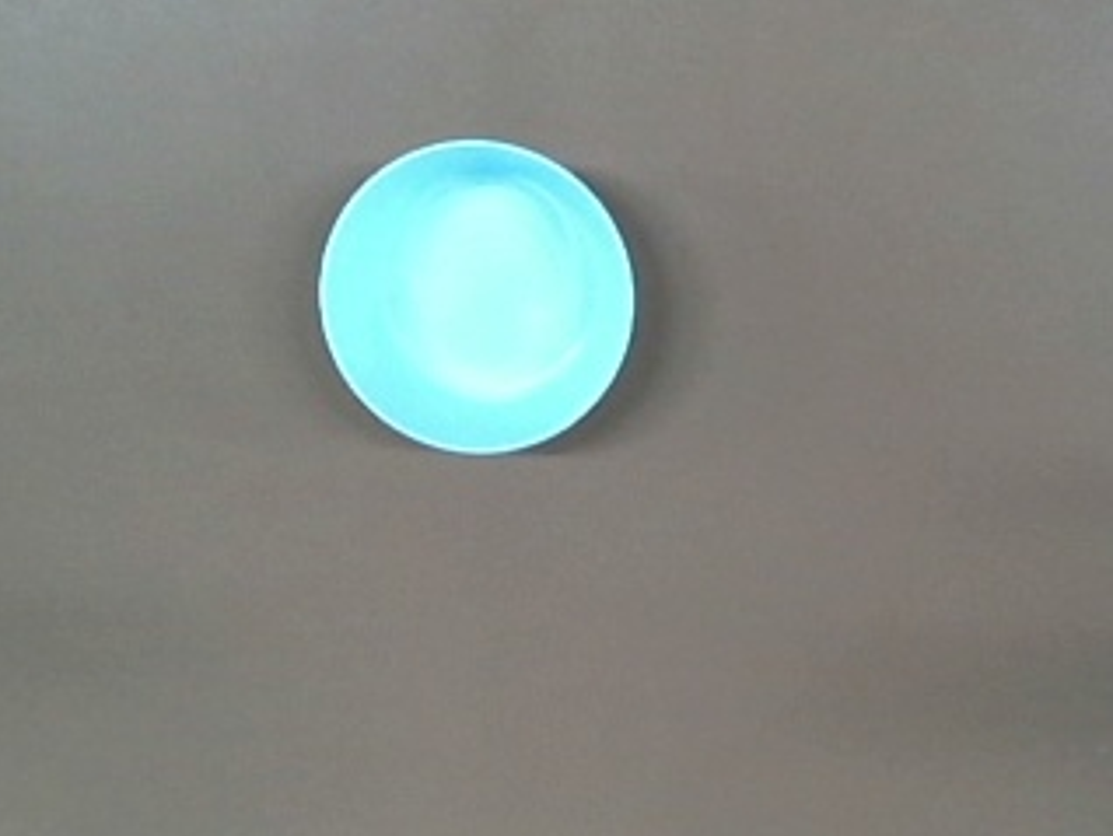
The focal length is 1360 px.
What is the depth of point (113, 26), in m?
0.540
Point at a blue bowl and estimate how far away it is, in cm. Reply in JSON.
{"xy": [477, 295], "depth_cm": 55.3}
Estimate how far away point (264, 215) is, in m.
0.554
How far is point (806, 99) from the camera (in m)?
0.537
